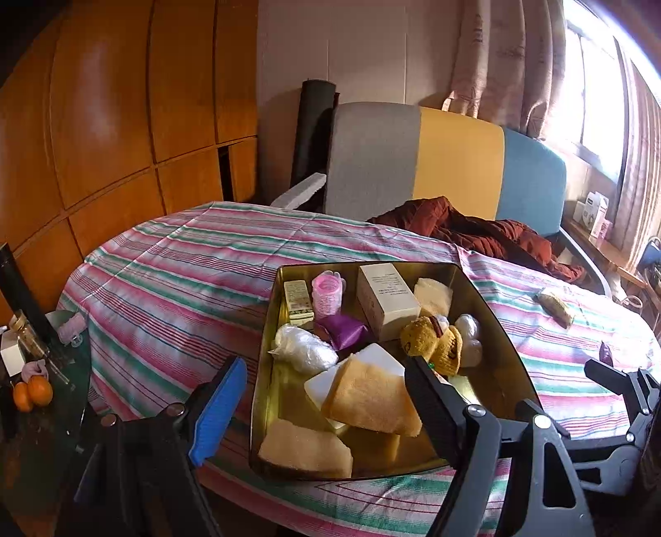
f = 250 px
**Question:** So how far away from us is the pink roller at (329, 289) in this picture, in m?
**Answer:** 0.299 m

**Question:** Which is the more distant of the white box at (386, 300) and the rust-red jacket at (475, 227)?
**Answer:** The rust-red jacket

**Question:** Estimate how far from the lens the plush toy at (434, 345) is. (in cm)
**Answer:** 25.4 cm

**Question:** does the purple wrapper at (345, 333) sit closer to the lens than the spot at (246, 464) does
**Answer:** No

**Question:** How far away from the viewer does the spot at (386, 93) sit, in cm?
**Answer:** 96.5 cm

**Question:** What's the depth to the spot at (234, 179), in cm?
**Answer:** 112.3 cm

